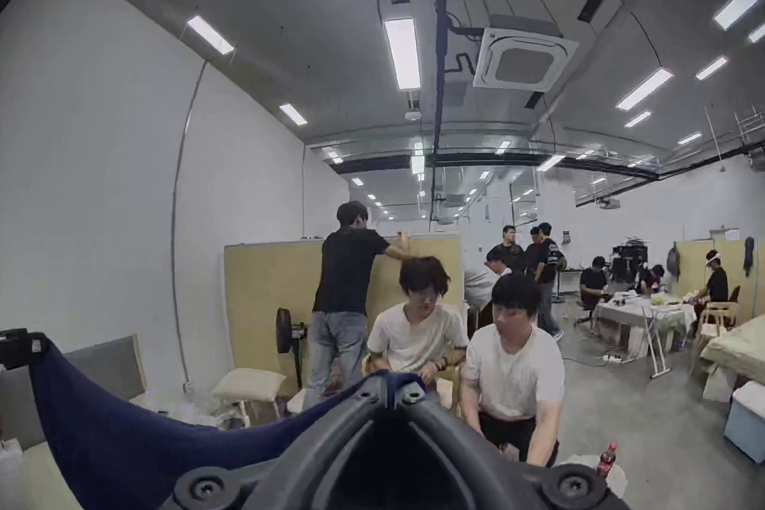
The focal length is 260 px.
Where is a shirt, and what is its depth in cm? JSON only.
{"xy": [349, 250], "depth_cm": 159.8}
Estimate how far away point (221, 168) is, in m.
2.020
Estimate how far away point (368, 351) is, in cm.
146.7
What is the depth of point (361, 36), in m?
3.403
